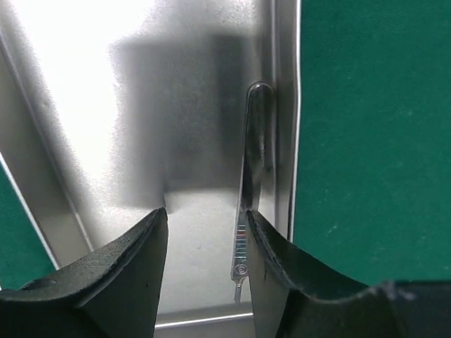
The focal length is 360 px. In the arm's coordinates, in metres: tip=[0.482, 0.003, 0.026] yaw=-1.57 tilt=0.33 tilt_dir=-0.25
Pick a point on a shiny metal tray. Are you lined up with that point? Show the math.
Shiny metal tray: at (105, 69)
Going straight down, the gripper lands at: (206, 205)
Gap right in the image ≈ -0.033 m
Gap up in the image ≈ 0.061 m
Image right, in the arm's axes = (cos(yaw), sin(yaw)) = (cos(-1.57), sin(-1.57)) = (0.001, -1.000)
Image up, in the arm's axes = (-sin(yaw), cos(yaw)) = (1.000, 0.001)
Move = gap right * image right + gap up * image up = -0.033 * (0.001, -1.000) + 0.061 * (1.000, 0.001) = (0.061, 0.033) m
Target = tip + move = (0.482, 0.003) + (0.061, 0.033) = (0.543, 0.036) m
Length of the move = sqrt(0.061^2 + 0.033^2) = 0.069 m
Lined up (within 0.02 m)? 0.069 >= 0.02, so no
